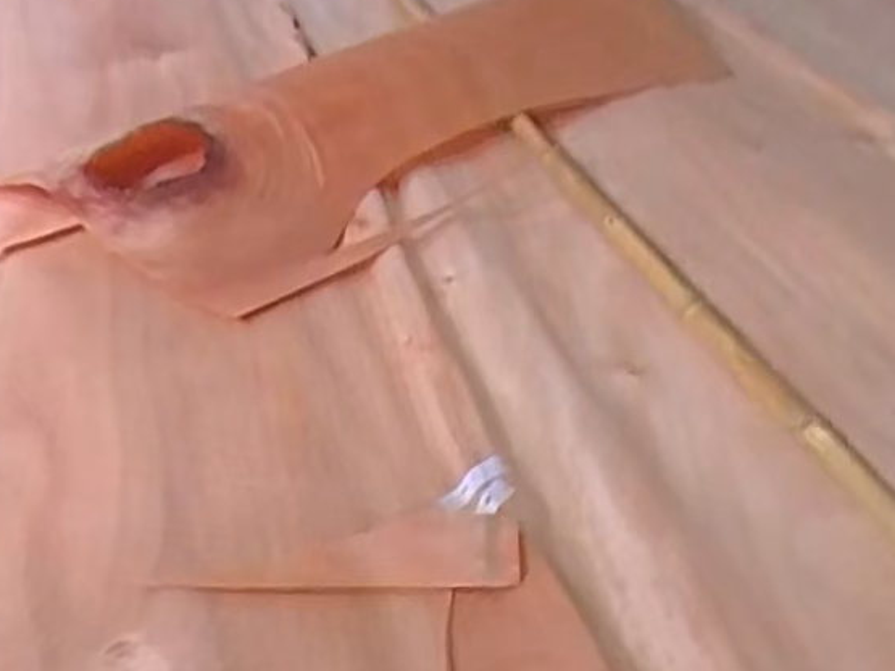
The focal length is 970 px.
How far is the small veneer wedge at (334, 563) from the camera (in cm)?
51.9
